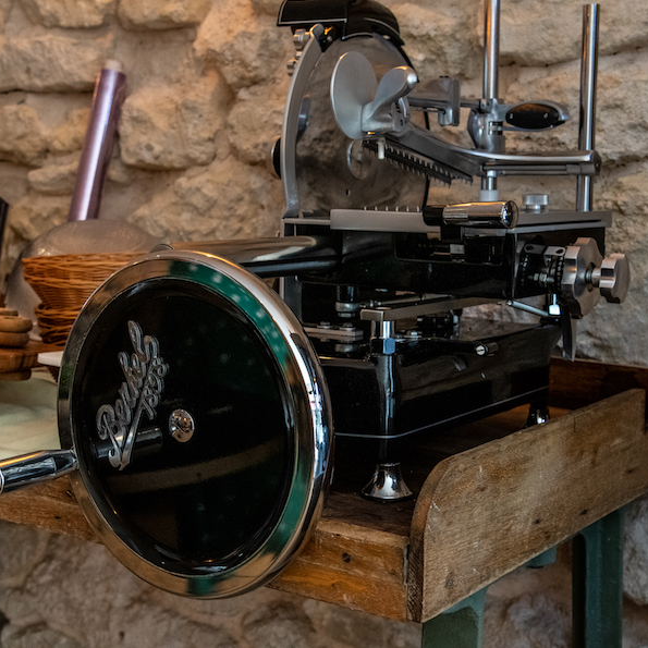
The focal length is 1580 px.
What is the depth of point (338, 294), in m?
1.836
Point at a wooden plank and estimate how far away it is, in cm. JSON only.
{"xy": [539, 491], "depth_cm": 172.8}
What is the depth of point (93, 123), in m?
2.601
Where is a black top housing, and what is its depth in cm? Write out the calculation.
Pixel: (340, 15)
Opposite edges: (279, 8), (399, 23)
Size in the image = sqrt((399 - 279)**2 + (23 - 8)**2) = 121 px
Physical size ~ 14.5 cm
Distance = focal length * physical size / size in the image = 1580 * 14.5 / 121 = 189.3 cm
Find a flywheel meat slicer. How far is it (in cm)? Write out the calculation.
Pixel: (341, 317)
Opposite edges: (101, 539), (594, 8)
Size in the image = sqrt((594 - 101)**2 + (539 - 8)**2) = 725 px
Physical size ~ 79.0 cm
Distance = focal length * physical size / size in the image = 1580 * 79.0 / 725 = 172.2 cm
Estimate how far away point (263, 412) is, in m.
1.601
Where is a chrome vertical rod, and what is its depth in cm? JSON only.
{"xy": [491, 73], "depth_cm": 196.4}
